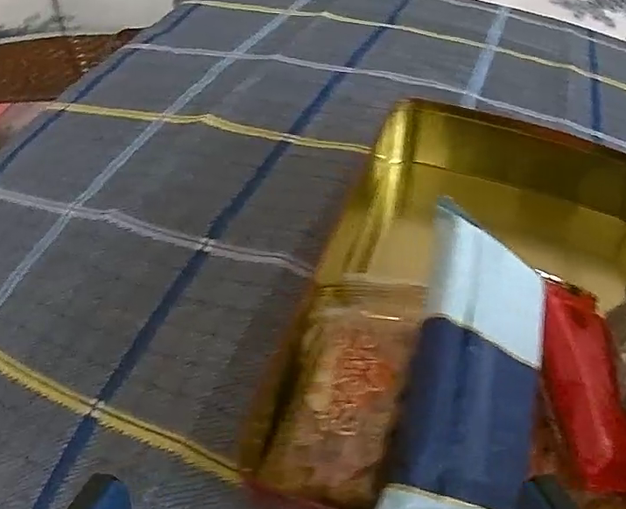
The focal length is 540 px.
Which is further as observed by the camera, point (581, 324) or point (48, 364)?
point (48, 364)

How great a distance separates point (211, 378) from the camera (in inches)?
9.27

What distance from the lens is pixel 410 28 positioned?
19.34 inches

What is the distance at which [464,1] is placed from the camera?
554mm

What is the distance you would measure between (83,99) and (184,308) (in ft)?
0.867

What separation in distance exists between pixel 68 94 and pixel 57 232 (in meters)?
0.190

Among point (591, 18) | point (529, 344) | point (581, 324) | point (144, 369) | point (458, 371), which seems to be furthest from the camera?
point (591, 18)

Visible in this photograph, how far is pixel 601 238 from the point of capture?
0.963ft

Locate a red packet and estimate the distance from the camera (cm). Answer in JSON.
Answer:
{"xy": [593, 403], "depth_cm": 18.2}

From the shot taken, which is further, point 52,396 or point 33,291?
point 33,291

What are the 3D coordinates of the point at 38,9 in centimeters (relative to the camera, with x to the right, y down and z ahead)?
(-77.0, -72.6, 128.6)

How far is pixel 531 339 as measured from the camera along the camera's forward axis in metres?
0.194

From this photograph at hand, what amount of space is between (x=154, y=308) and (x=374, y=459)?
14.7 centimetres

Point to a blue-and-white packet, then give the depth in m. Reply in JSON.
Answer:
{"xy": [464, 403], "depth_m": 0.164}

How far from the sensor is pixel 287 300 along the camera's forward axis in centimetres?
26.4

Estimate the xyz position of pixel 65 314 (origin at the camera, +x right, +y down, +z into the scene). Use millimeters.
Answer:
(-132, 28, 266)

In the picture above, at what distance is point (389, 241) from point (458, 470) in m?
0.159

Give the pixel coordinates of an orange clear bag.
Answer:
(352, 403)

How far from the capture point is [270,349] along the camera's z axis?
0.245m

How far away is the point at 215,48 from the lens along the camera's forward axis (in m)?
0.468
